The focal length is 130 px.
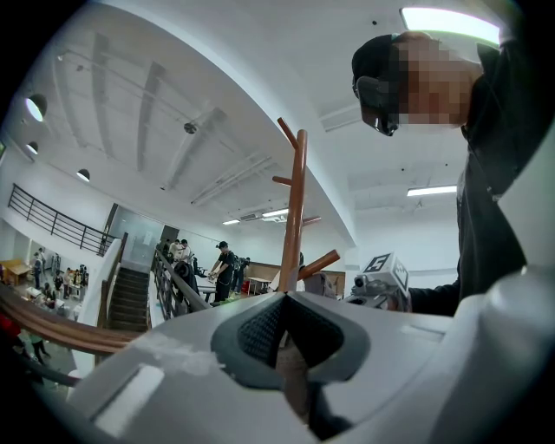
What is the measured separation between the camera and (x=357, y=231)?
3.464m

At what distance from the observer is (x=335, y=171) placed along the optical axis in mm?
1959

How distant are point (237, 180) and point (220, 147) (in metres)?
0.935

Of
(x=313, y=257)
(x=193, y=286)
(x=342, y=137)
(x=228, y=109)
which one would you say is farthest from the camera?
(x=313, y=257)

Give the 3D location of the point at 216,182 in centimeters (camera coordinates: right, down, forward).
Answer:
(-182.9, -119.9, 347.1)

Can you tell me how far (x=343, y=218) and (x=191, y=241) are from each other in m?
5.863

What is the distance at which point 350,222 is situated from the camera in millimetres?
2619

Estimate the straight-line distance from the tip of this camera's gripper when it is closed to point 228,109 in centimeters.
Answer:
93.9

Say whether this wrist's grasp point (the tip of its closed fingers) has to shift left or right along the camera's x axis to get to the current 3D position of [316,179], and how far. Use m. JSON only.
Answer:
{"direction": "right", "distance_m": 0.326}

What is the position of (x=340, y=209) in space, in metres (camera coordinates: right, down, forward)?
(0.899, -0.217, 1.837)

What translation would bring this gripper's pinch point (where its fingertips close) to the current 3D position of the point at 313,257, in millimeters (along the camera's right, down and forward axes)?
(1121, 1060, 4134)

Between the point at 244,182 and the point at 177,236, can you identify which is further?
the point at 177,236

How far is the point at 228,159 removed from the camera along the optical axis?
275.6 cm

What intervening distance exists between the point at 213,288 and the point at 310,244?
3.264m

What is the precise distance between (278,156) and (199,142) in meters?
2.507

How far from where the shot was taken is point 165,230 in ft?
15.664

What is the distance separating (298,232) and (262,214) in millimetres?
3768

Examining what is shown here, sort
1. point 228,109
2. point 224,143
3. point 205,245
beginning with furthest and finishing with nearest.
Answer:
point 205,245, point 224,143, point 228,109

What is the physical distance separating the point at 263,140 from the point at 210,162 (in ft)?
9.182

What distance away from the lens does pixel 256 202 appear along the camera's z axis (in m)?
4.351

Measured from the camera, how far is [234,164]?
9.441ft

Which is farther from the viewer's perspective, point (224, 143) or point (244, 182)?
point (244, 182)

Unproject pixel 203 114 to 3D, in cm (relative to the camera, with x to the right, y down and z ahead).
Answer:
(-130.8, -187.4, 166.6)

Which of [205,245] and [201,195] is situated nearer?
[201,195]

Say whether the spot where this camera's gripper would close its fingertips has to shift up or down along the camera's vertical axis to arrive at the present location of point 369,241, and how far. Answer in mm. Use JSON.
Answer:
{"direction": "down", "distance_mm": 433}

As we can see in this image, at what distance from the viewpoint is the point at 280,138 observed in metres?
0.784

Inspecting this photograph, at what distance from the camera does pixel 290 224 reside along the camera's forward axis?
24.1cm
